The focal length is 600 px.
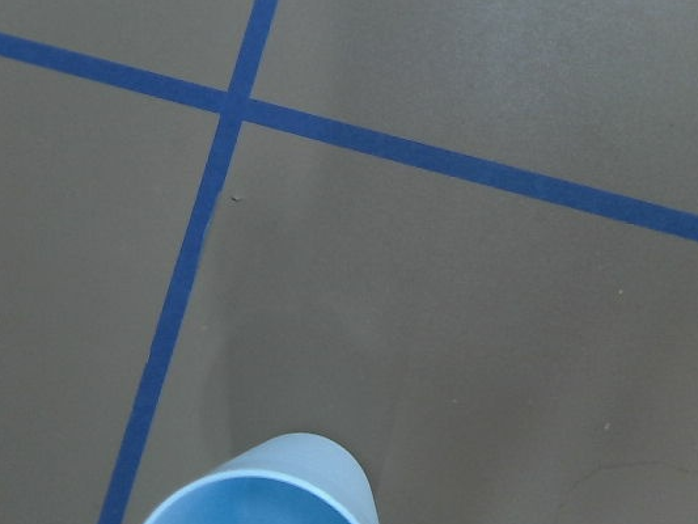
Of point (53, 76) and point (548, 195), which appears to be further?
point (53, 76)

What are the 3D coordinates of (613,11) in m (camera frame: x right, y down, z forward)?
(0.107, -0.102, 0.242)

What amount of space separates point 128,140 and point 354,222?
0.104m

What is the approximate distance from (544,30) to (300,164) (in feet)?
0.373

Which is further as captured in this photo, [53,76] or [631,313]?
[53,76]

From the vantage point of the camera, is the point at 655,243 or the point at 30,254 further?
the point at 30,254

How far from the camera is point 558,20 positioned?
24.4cm

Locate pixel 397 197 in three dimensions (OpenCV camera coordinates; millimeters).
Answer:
(20, -27, 248)

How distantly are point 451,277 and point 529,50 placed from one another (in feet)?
0.321

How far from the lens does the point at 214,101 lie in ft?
0.841

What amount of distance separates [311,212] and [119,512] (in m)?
0.150

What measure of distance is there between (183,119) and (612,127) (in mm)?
177

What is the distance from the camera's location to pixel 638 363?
0.784 ft

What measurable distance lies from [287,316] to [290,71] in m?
0.103

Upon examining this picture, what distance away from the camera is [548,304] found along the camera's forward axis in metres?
0.242

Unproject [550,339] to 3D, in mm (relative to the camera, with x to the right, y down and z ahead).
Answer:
(81, 31, 242)

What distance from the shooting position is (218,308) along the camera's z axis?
0.255 metres

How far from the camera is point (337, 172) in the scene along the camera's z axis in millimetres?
251

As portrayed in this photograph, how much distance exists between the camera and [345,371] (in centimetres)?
24.9

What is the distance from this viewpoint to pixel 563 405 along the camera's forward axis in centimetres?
24.1

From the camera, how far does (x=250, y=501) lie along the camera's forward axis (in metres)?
0.250
